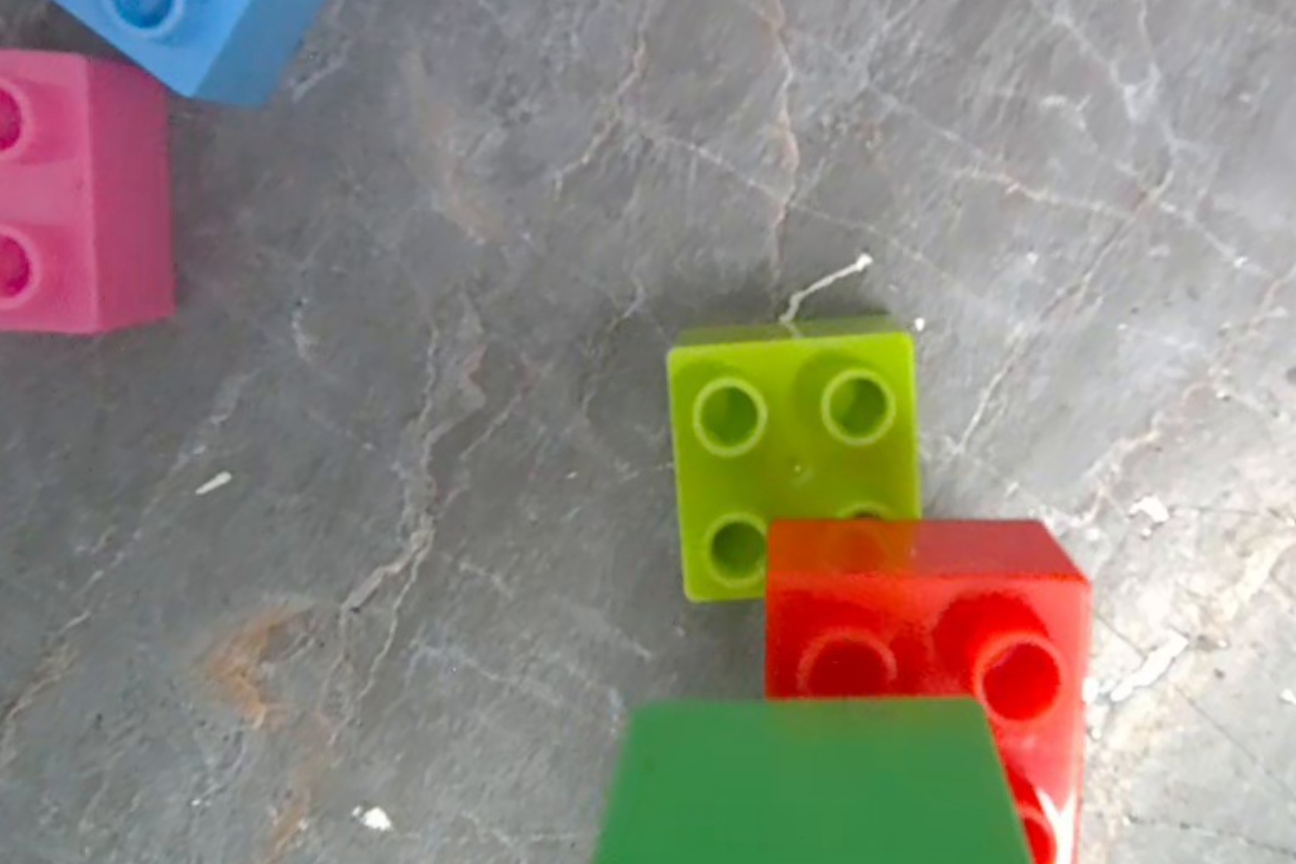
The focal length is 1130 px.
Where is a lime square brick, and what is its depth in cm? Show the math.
Location: (782, 402)
Edges: (677, 467), (915, 450)
Apparent size = √((915 - 677)² + (467 - 450)²) = 239 px
Physical size ≈ 3.0 cm
Distance = focal length × physical size / apparent size = 1130 × 3.0 / 239 = 14.2 cm
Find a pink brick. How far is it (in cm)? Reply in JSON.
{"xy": [2, 185], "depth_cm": 13.7}
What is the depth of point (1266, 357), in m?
0.165
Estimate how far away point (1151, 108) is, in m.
0.159
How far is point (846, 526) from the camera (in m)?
0.125
